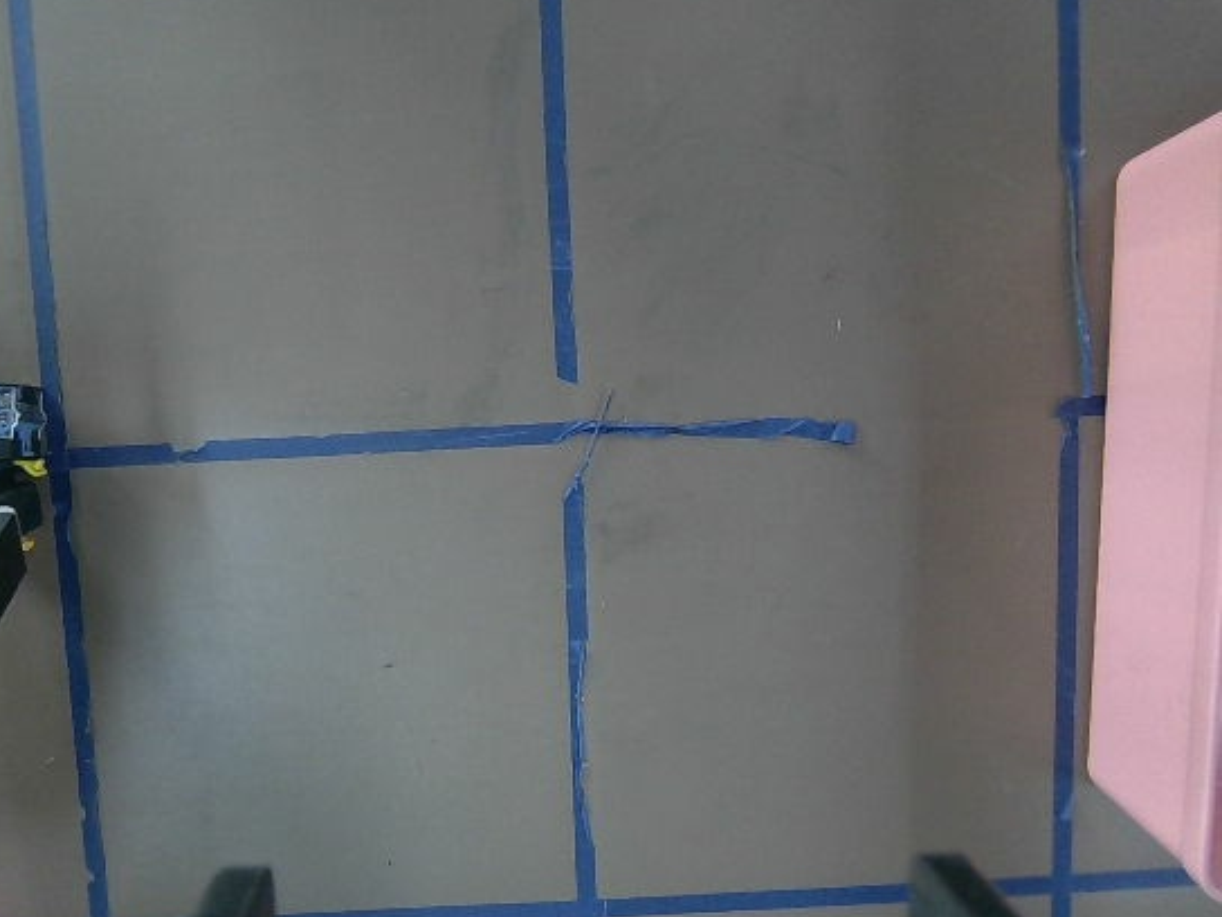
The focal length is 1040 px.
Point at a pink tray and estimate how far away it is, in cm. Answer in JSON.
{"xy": [1155, 747], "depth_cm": 44.6}
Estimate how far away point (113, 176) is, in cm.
48.3
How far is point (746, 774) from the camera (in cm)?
51.0
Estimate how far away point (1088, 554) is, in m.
0.500
